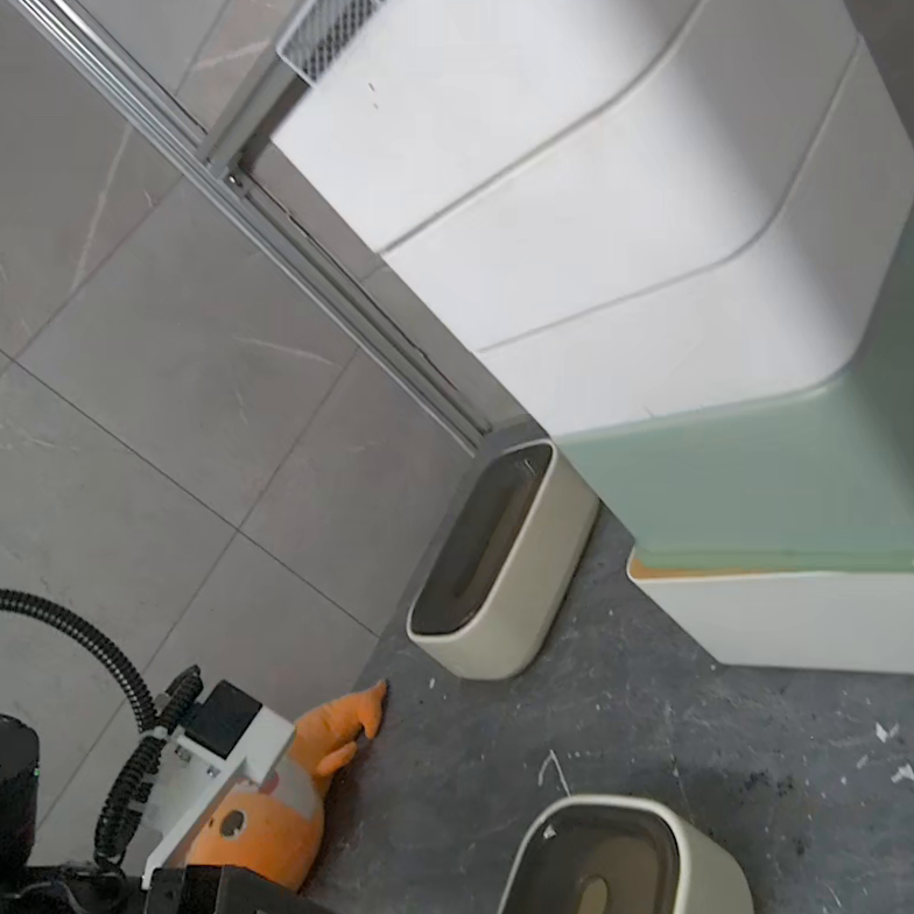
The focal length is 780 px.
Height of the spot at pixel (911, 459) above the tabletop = 143 mm
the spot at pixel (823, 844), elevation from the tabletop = 0 mm
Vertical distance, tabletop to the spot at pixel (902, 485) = 139 mm
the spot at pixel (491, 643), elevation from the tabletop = 49 mm
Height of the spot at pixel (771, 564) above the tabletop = 101 mm
